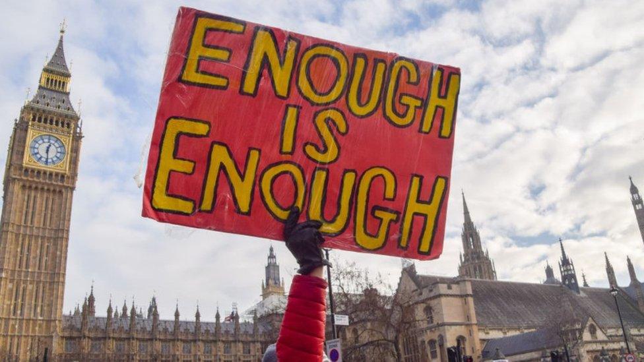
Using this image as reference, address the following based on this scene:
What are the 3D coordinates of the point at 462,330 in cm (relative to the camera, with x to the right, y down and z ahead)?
(1413, 1509, 5025)

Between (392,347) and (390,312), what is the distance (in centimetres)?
1825

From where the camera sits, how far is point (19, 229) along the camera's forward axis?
2699 inches

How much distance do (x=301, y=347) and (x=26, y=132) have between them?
80.5 meters

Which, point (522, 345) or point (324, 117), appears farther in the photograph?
point (522, 345)

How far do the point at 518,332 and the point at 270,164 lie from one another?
59.4m

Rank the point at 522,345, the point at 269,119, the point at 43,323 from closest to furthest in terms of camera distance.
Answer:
the point at 269,119 < the point at 522,345 < the point at 43,323

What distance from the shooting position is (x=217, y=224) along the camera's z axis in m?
3.81

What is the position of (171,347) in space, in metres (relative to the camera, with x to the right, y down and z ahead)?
(-23.74, 26.40, 78.88)

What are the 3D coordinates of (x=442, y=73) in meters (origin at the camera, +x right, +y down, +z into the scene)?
(1.14, -1.01, 4.71)

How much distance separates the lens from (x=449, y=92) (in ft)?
15.4

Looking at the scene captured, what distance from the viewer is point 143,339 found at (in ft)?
251

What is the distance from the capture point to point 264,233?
12.5 ft

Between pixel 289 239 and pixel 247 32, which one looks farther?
pixel 247 32

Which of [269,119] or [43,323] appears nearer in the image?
[269,119]

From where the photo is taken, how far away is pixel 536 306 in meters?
61.7

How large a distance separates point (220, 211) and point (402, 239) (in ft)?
5.19

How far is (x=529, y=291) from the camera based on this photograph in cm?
6397

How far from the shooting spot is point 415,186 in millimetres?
4469

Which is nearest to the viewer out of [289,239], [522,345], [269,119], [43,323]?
[289,239]

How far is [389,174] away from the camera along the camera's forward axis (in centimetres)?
440

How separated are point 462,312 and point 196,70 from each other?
51662 mm

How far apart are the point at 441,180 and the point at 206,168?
2.12 meters
